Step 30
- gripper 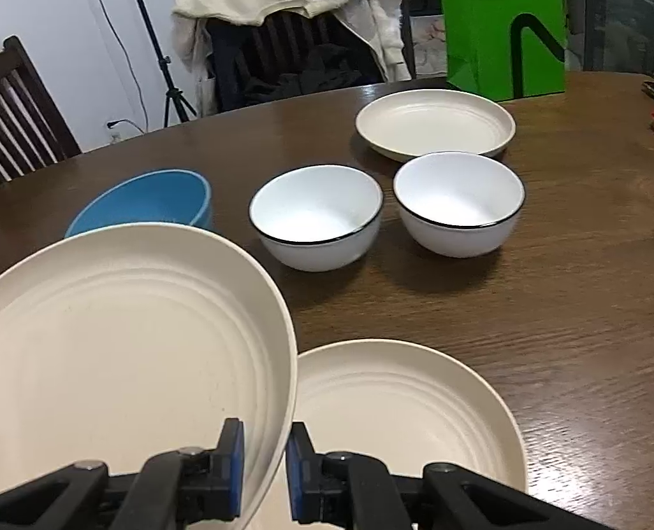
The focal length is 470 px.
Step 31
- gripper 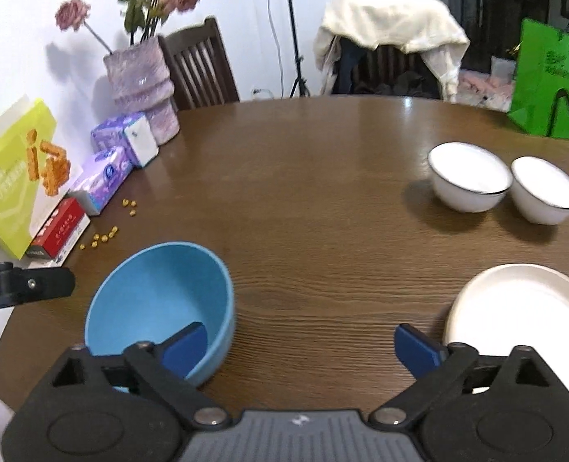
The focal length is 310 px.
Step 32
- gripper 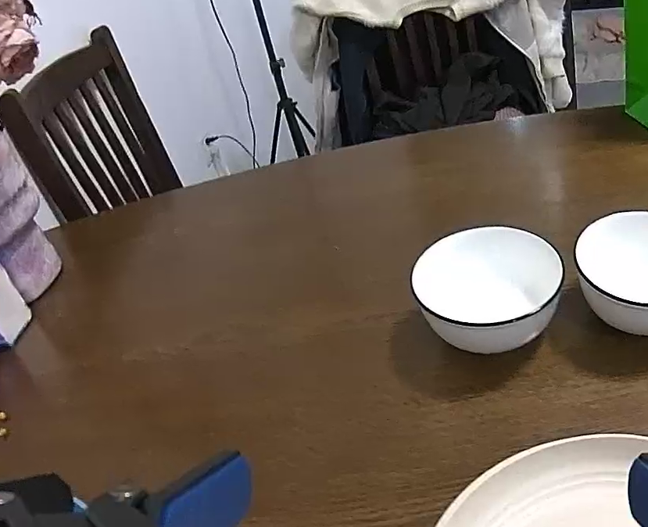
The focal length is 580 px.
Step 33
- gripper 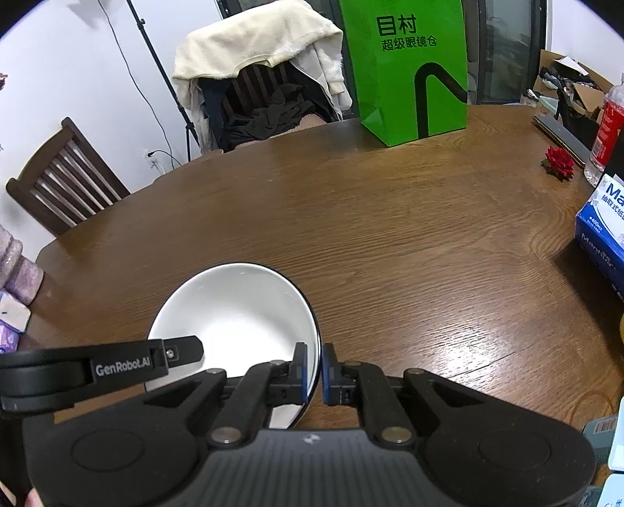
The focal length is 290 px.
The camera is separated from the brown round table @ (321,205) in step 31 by 41.2 cm.
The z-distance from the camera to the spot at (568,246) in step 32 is 51.7 cm.
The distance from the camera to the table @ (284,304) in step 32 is 56.5 cm.
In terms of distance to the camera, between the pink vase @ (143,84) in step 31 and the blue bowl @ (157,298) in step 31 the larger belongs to the pink vase.
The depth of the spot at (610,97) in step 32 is 245.6 cm.
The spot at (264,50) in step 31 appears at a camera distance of 167.1 cm.
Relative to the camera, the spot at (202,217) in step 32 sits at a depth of 76.4 cm.
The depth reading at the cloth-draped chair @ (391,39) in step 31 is 111.4 cm.
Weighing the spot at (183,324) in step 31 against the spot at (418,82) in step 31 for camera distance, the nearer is the spot at (183,324) in step 31.
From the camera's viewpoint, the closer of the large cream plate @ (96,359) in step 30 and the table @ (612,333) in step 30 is the large cream plate.
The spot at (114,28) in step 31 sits 55.5 cm from the camera.
